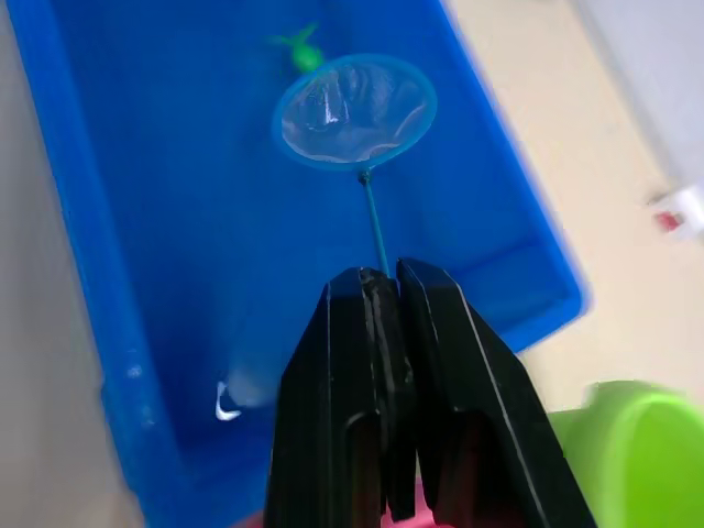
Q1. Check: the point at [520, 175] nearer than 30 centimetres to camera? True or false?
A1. true

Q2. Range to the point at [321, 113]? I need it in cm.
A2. Somewhere near 20.6 centimetres.

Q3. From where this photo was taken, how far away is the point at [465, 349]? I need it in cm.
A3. The camera is 6.3 centimetres from the point at [465, 349].

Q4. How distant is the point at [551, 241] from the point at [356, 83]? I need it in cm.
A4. About 12.1 centimetres.

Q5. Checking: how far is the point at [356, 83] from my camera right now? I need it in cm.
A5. It's roughly 20.2 centimetres from the lens.

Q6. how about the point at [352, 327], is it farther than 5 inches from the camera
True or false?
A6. false

